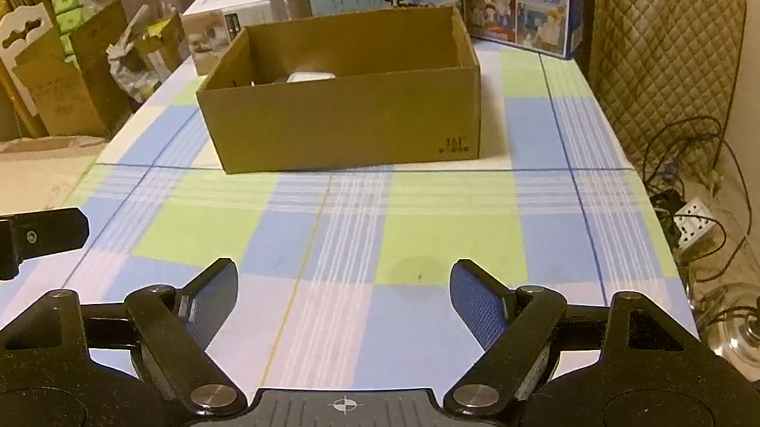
**If the image were rotated by four quarter turns, would the power strip sit on the right or left?**
Right

**For a grab at the centre of this view, which way would the grab be too far relative to the power strip, left or right?**
Left

